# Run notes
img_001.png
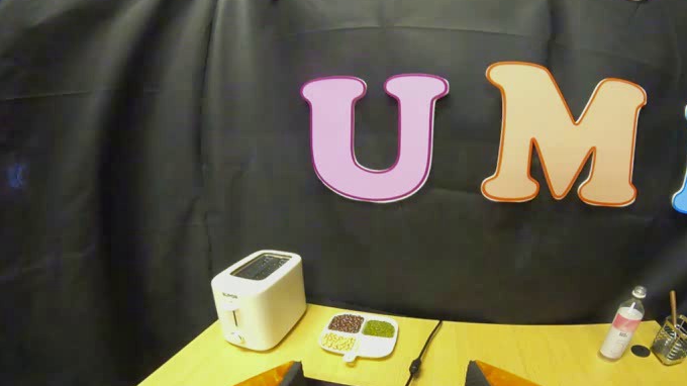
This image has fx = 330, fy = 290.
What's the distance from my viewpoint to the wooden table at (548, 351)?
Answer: 52.0 cm.
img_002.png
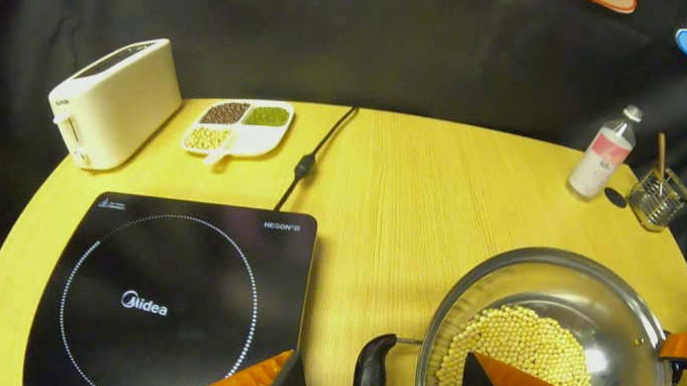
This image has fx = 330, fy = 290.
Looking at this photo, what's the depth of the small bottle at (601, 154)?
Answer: 37.7 cm.
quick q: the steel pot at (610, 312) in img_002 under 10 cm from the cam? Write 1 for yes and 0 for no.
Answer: 0
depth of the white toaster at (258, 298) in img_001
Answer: 56.1 cm.
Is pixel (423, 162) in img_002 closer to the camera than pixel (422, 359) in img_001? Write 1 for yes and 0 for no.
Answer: 1
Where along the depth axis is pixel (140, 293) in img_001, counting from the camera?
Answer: 67.8 cm.
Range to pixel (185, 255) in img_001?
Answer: 76.4 cm.
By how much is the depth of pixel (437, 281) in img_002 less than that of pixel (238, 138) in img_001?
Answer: 45.0 cm.
